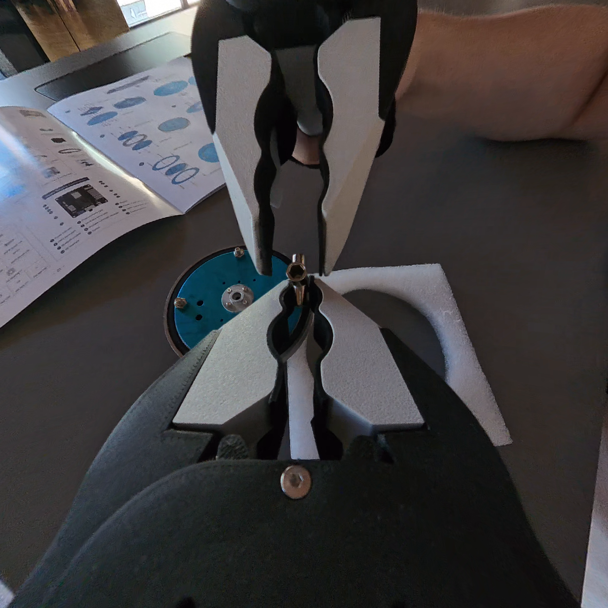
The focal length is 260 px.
<question>Could you work out the distance between the spot at (115, 512) and the spot at (345, 77)?
A) 9.7 centimetres
B) 15.0 centimetres</question>
<answer>B)</answer>
<question>In this picture, how far from the camera is the spot at (237, 66)?
A) 10.9 centimetres
B) 6.2 centimetres</question>
<answer>A)</answer>
<question>The spot at (366, 142) from the spot at (367, 56), distance?
A) 1.6 centimetres
B) 3.4 centimetres</question>
<answer>B)</answer>
<question>Which has the larger distance to the camera, the spot at (345, 77) or the spot at (115, 512)?
A) the spot at (115, 512)
B) the spot at (345, 77)</question>
<answer>B)</answer>
<question>Distance between the spot at (242, 433) and the spot at (427, 127) please
A) 37.2 centimetres
B) 56.4 centimetres</question>
<answer>A)</answer>
<question>Where along the depth axis is the spot at (367, 56), counting from the camera?
A) 21.9 centimetres
B) 10.1 centimetres</question>
<answer>B)</answer>
